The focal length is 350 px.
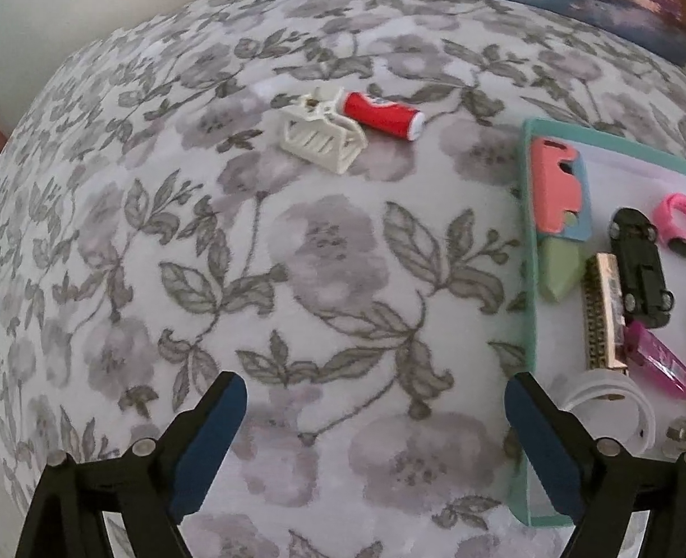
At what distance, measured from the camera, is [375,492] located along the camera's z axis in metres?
0.156

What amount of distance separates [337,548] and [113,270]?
0.799 ft

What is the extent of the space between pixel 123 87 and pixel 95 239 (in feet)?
0.732

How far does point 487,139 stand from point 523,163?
41 millimetres

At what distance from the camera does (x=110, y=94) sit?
31.5 centimetres

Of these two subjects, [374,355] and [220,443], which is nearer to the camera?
[220,443]

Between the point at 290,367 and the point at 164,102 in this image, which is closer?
the point at 290,367

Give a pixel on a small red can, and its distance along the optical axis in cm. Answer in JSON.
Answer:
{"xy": [383, 114], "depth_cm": 20.5}

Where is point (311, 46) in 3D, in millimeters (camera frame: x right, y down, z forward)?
(-34, -217, 268)

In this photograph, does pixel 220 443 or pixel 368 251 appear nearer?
pixel 220 443

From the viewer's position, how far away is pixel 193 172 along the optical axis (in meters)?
0.239

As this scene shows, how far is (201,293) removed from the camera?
0.206m

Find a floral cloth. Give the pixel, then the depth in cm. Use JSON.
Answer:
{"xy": [319, 288], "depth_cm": 19.5}

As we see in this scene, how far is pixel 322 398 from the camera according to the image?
0.176 meters

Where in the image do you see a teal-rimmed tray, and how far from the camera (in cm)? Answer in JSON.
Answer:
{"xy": [528, 255], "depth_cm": 16.6}

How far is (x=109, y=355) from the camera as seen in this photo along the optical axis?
0.665 ft

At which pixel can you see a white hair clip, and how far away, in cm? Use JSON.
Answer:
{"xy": [319, 137], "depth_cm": 20.6}

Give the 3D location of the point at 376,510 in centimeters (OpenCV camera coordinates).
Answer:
(1.5, 12.2, 15.2)

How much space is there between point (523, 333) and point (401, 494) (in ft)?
0.361

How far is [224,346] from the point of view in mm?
193

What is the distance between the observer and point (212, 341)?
0.639 feet

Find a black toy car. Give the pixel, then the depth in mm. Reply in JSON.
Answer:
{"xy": [640, 266], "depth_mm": 140}
